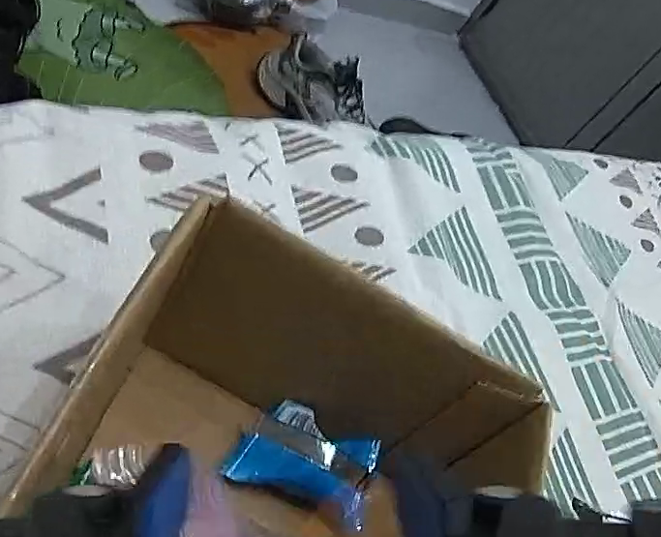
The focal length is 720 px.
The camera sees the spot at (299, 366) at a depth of 0.285 m.
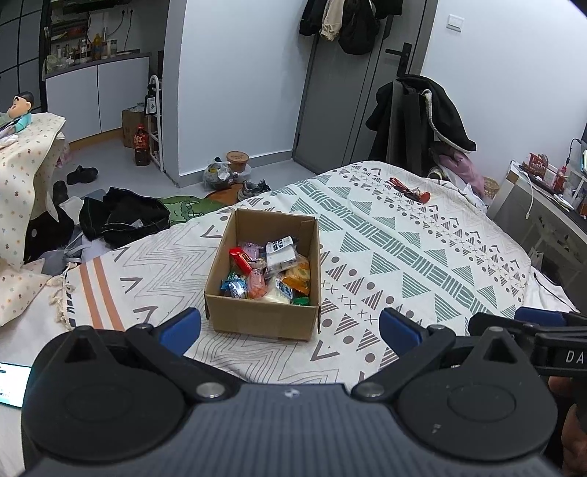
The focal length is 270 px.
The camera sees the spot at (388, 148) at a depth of 1.003 m.
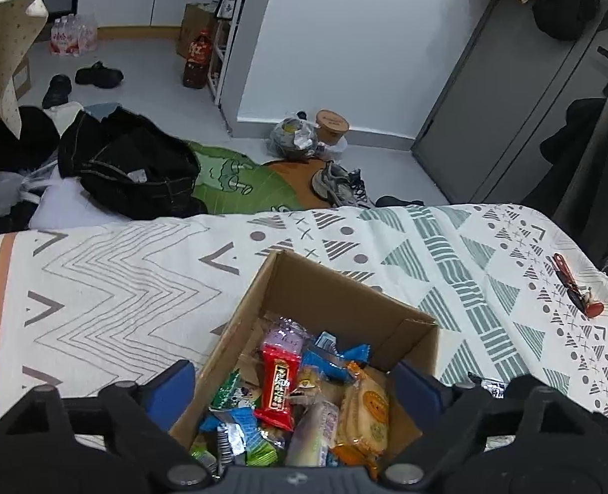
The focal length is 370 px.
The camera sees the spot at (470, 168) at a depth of 1.454 m.
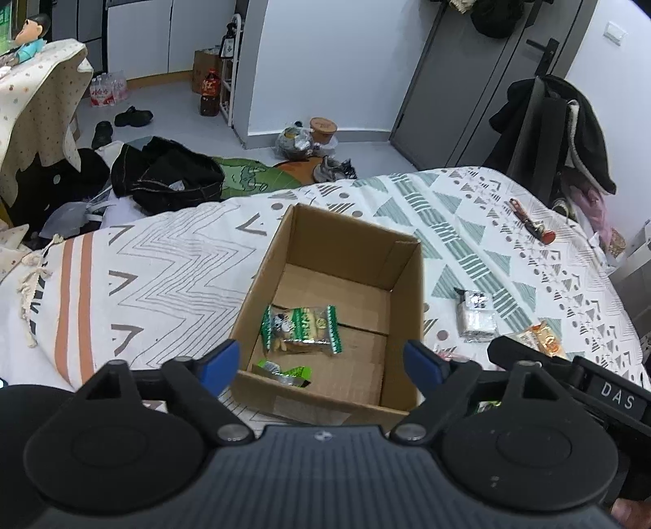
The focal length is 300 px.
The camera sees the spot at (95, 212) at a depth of 0.756 m.
